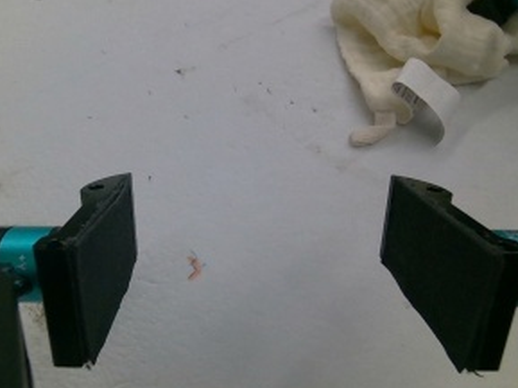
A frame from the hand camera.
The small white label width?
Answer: 2.4 cm
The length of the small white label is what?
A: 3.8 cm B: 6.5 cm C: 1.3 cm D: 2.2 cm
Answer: A
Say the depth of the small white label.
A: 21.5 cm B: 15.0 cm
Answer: A
